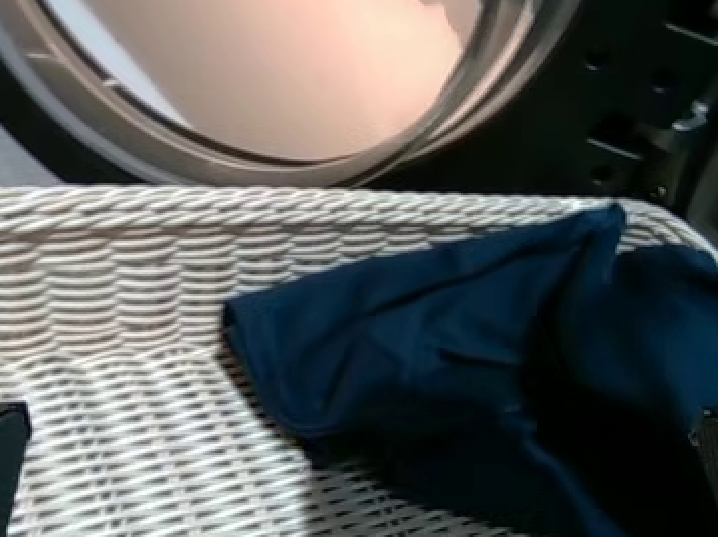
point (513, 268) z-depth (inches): 13.6
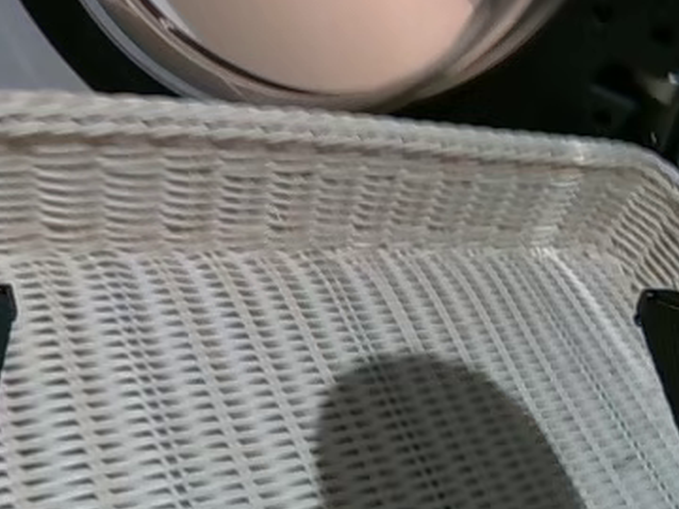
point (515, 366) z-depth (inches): 14.6
